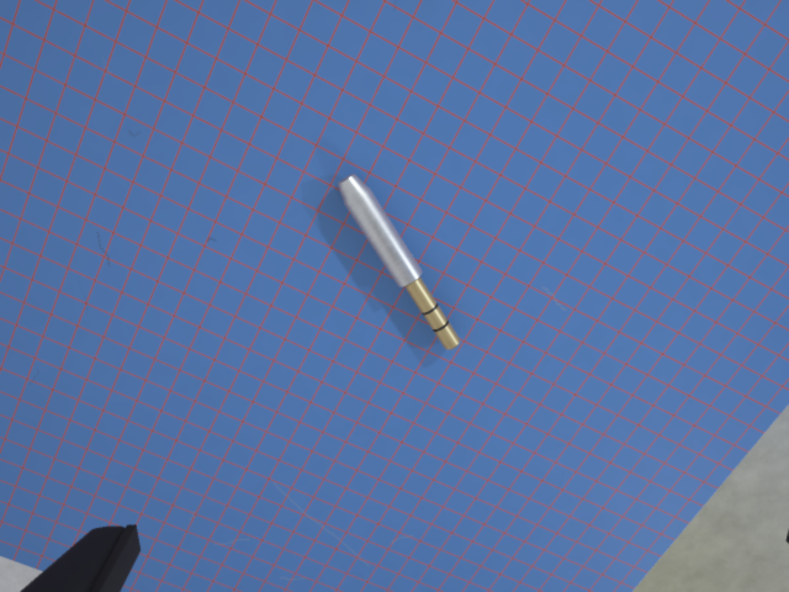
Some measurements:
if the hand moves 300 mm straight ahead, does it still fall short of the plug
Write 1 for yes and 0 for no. 0
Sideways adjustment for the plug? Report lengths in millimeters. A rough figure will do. left: 10 mm
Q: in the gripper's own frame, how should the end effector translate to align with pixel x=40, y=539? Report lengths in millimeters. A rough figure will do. left: 155 mm, down: 117 mm
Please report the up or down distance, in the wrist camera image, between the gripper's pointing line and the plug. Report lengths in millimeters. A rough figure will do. up: 7 mm
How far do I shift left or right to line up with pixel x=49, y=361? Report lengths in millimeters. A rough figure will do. left: 136 mm
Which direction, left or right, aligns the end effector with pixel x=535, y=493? right
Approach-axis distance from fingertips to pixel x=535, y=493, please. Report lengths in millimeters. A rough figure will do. 138 mm
